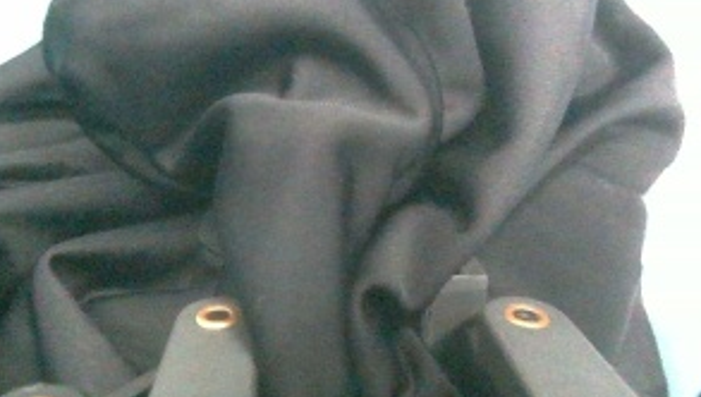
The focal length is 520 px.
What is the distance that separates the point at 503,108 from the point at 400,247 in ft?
0.112

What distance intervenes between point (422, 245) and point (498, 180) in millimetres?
19

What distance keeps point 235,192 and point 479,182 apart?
0.044 metres

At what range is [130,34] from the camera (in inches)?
3.51

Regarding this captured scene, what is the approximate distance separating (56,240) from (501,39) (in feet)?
0.334

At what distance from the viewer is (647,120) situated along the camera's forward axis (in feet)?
0.345

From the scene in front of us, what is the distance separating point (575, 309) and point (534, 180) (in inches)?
0.97

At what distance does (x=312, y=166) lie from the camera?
8.2cm

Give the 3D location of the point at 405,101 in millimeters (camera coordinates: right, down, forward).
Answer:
(10, -17, 95)

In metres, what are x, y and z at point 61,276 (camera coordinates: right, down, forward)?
(-0.059, 0.016, 0.099)

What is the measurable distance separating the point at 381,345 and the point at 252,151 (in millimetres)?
36

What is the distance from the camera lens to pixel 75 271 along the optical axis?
3.94 inches

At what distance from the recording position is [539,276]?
10.0cm

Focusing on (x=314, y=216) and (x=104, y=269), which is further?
(x=104, y=269)

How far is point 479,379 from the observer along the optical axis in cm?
7.2

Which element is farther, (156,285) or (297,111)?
(156,285)

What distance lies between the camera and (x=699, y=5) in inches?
8.27

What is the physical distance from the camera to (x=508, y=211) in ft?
0.318

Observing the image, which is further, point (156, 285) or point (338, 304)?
point (156, 285)

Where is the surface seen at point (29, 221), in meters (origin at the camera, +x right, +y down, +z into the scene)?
(-0.071, 0.005, 0.107)

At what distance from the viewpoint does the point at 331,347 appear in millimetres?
74
